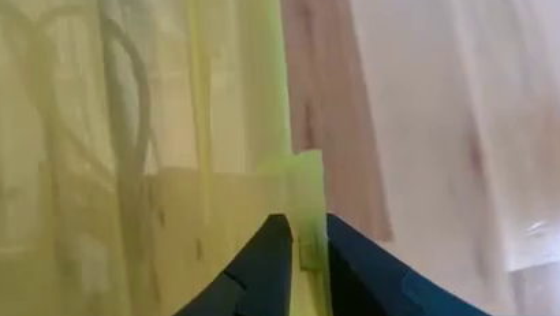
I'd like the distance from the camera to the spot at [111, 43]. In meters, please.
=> 0.14 meters
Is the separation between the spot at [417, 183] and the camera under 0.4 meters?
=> yes
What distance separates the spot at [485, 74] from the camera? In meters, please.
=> 0.18 meters
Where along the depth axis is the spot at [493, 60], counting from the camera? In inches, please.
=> 7 inches
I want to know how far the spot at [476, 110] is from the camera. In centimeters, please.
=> 17 centimeters
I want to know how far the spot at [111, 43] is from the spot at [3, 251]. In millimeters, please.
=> 69 millimeters
